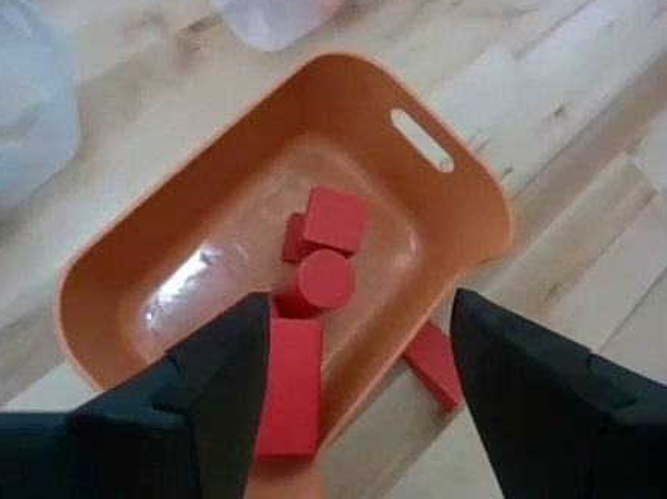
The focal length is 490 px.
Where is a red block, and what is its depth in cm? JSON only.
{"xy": [286, 439], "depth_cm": 22.3}
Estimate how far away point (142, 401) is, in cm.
6.1
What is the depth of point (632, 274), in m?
0.373
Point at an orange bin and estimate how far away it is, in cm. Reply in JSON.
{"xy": [182, 256], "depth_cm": 28.6}
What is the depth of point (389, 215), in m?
0.329
